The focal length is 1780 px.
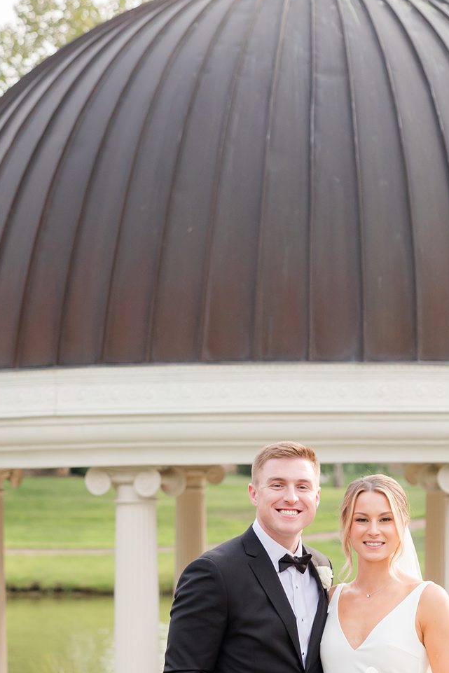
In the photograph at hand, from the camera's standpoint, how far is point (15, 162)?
1395cm

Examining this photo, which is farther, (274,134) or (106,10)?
(106,10)

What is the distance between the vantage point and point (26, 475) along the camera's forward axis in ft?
188

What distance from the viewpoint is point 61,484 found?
57342mm

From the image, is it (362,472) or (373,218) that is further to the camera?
(362,472)

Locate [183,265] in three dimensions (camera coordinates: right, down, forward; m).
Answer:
(-0.29, -0.50, 12.67)

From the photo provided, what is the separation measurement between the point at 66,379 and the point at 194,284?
1.16 metres

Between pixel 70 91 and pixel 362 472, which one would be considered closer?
pixel 70 91

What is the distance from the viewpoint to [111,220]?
1302 cm

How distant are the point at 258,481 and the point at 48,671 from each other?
2230cm

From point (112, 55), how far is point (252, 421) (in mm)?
3572

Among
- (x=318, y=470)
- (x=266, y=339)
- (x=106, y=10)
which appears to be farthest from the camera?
(x=106, y=10)

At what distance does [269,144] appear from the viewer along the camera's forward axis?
13.0 metres

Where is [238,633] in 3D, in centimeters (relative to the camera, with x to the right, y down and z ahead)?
(4, 96, 573)

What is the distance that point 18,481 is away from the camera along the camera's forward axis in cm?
1630

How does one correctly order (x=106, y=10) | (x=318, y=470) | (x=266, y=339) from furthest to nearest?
(x=106, y=10)
(x=266, y=339)
(x=318, y=470)

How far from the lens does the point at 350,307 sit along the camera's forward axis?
40.8 feet

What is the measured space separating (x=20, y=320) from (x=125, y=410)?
1.19m

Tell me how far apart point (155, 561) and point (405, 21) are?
468 centimetres

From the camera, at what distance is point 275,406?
40.4 feet

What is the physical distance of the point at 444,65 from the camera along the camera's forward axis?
44.8 ft

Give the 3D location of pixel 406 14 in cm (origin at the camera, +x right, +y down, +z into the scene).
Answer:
(145, -255, 1424)

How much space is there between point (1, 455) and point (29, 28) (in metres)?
25.5
